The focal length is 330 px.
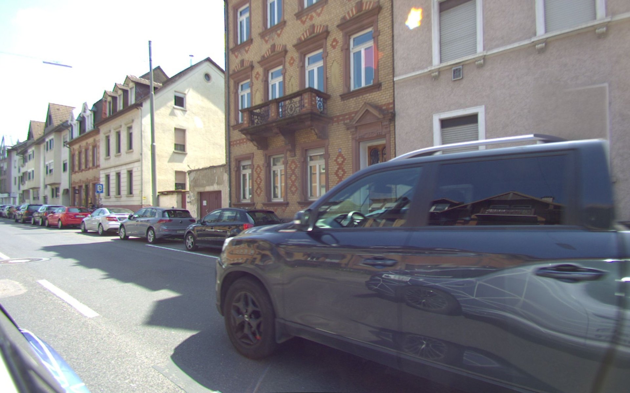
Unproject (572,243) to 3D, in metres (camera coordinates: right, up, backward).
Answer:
(1.25, -0.22, -1.55)

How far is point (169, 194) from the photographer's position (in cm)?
2003

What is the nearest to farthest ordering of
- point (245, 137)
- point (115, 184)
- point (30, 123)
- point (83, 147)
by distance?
point (245, 137) < point (115, 184) < point (83, 147) < point (30, 123)

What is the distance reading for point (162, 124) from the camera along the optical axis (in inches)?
950

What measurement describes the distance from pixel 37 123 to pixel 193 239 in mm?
51957

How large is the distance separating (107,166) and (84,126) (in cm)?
820

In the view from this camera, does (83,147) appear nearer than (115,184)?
No

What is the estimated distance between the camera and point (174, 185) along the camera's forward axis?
2479cm

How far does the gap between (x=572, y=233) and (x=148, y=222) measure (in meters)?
13.6

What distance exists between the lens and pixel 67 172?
117 feet

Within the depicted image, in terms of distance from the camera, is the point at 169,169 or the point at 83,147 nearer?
the point at 169,169

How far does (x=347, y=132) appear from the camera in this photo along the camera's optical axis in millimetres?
11329

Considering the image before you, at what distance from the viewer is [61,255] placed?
9.72m

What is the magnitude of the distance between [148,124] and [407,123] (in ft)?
65.4

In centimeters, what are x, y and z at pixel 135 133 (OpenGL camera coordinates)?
(-1270, 437, -2374)

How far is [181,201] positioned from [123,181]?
869cm

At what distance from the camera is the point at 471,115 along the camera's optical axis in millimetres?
8796

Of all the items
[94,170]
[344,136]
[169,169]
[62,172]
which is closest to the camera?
[344,136]

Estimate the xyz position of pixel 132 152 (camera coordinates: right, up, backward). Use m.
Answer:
(-13.02, 3.08, -23.94)

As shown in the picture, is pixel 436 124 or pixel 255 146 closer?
pixel 436 124

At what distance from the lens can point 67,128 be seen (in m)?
35.3

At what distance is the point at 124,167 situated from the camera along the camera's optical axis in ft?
81.9

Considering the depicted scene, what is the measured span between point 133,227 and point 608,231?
1498 cm
